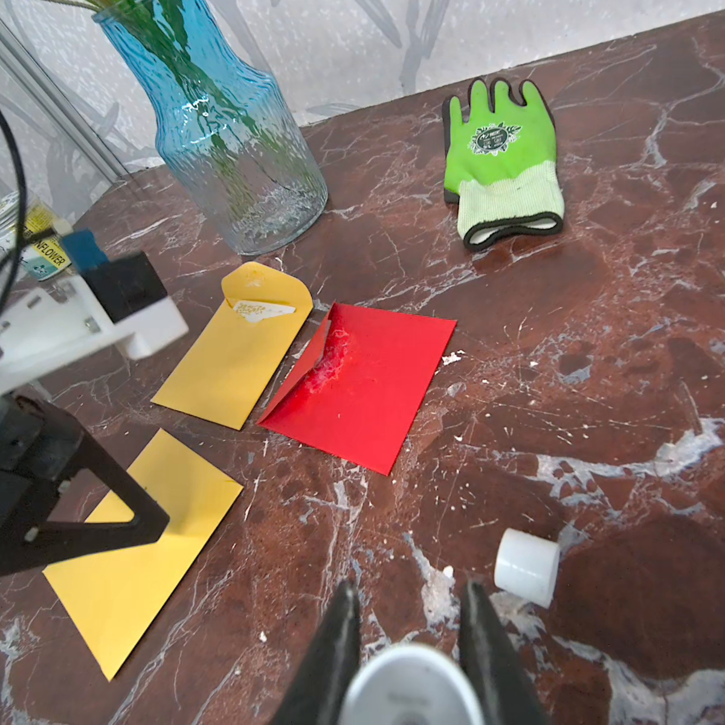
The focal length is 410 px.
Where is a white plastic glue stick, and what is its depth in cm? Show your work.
Location: (409, 687)
Endpoints: (350, 684), (470, 684)
Size in pixels = 470 - 350 = 120 px
True size ≈ 1.9 cm
Depth = focal length * true size / size in pixels = 410 * 1.9 / 120 = 6.5 cm
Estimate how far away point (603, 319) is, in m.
0.247
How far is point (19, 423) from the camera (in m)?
0.156
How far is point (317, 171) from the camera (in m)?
0.423
